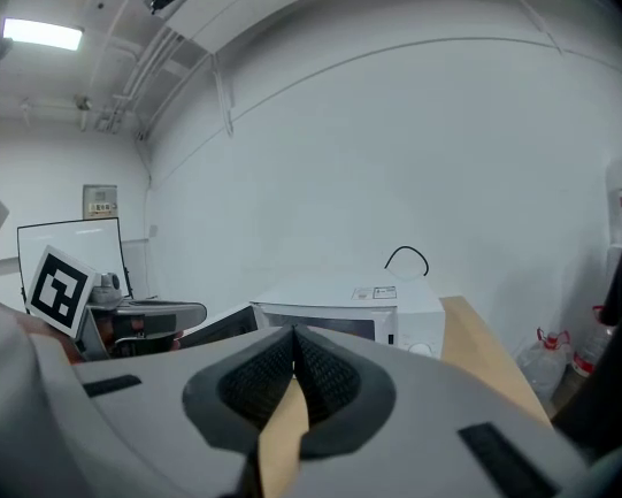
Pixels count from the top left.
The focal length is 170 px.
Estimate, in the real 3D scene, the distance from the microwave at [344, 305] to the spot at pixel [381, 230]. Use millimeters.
around 561mm
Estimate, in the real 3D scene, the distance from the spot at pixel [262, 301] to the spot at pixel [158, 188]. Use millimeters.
around 2168mm
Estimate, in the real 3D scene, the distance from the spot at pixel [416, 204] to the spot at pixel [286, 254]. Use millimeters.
around 718mm
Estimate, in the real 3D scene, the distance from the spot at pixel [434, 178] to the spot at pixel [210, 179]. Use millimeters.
around 1429mm
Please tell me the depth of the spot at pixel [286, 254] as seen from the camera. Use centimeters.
around 99.3cm
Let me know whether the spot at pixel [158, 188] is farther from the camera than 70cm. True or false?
true
